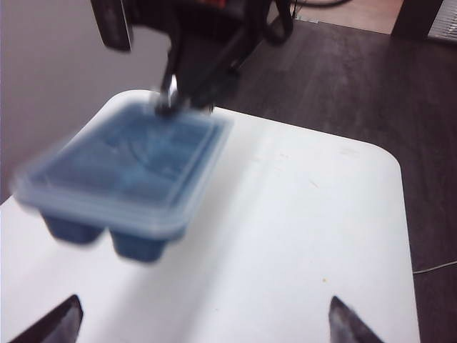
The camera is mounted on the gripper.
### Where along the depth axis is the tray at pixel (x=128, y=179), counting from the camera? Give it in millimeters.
about 166mm

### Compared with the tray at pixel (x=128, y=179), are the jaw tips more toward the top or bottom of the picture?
bottom

